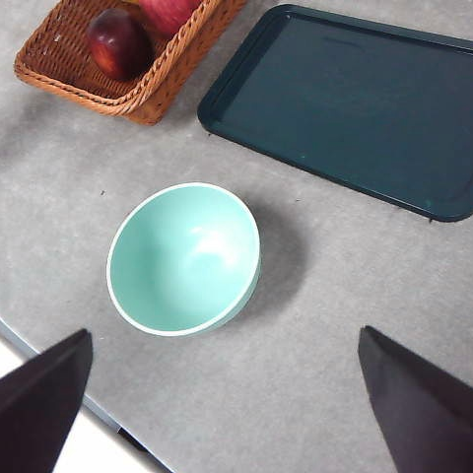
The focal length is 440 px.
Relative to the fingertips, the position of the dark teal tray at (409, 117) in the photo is higher.
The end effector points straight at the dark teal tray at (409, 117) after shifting 152 millimetres to the right and 29 millimetres up.
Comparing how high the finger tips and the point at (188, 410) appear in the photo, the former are higher.
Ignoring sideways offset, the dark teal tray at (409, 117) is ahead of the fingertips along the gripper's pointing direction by 275 millimetres.
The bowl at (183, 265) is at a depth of 381 millimetres.
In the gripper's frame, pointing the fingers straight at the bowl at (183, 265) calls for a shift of 36 millimetres to the left and 90 millimetres down.
